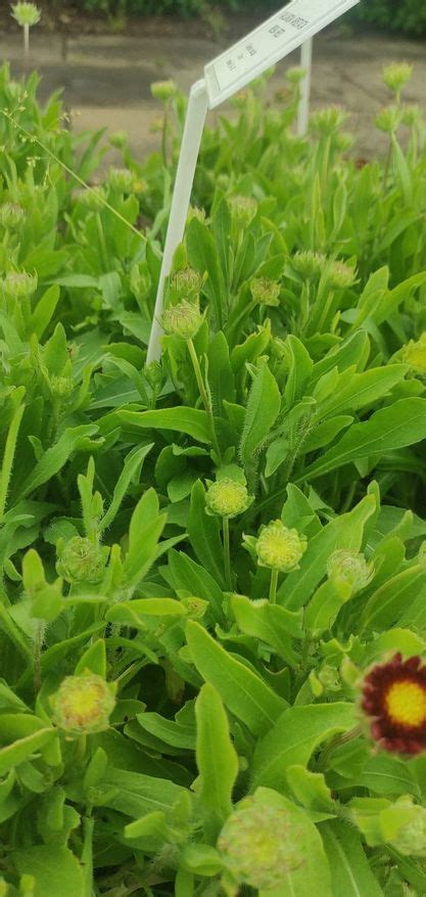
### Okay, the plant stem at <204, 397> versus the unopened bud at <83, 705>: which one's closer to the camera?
unopened bud

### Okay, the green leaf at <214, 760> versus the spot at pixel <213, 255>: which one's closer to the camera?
green leaf at <214, 760>

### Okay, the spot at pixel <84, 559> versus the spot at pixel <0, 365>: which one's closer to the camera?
spot at pixel <84, 559>

